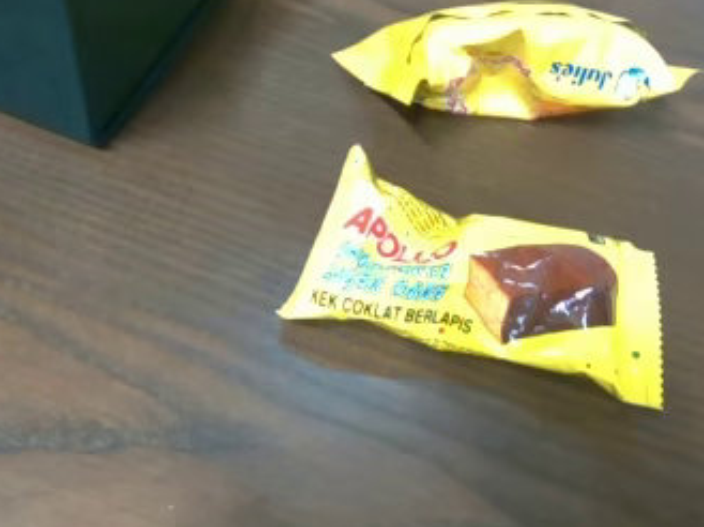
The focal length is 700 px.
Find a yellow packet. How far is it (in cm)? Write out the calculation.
Pixel: (531, 294)
Endpoints: (320, 232), (659, 315)
Size in pixels = √((659 − 320)² + (315 − 232)²) = 349 px
Actual size ≈ 10.2 cm
Depth = focal length × actual size ÷ size in pixels = 700 × 10.2 ÷ 349 = 20.5 cm
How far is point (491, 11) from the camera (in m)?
0.234
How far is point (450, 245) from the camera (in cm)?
19.5
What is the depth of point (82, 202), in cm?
21.8
